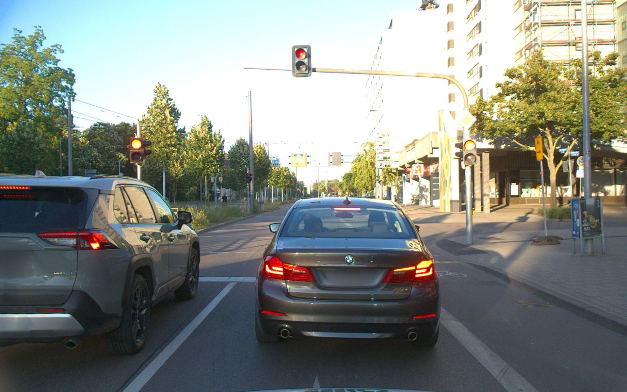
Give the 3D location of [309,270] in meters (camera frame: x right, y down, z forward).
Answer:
(-0.08, 0.64, 4.55)

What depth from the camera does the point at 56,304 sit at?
163 inches

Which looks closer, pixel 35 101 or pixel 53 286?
pixel 53 286

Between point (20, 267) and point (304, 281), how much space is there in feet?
7.51

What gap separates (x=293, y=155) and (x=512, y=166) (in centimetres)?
3475

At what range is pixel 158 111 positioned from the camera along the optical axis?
83.3 ft

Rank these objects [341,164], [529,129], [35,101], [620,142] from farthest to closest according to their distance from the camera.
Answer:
[341,164]
[35,101]
[620,142]
[529,129]

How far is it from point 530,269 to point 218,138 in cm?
2715

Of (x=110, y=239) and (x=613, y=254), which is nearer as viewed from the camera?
(x=110, y=239)

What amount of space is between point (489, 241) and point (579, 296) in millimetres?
9055

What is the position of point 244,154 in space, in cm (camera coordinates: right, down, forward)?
(-725, -354, 5119)

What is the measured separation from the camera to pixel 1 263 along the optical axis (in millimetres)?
4181

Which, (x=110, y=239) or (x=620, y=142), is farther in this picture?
(x=620, y=142)

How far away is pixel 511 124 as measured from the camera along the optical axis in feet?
104

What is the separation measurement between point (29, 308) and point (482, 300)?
5.98 m

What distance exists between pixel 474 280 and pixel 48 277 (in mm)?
7560

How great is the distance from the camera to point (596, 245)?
1391 centimetres

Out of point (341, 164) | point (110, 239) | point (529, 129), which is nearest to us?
point (110, 239)

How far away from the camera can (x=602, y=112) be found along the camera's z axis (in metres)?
30.2

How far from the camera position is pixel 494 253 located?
43.9 ft

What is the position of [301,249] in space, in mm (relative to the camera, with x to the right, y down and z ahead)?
(-147, 467, 4554)

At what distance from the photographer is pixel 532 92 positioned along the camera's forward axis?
34.6 metres

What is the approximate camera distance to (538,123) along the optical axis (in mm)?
30973
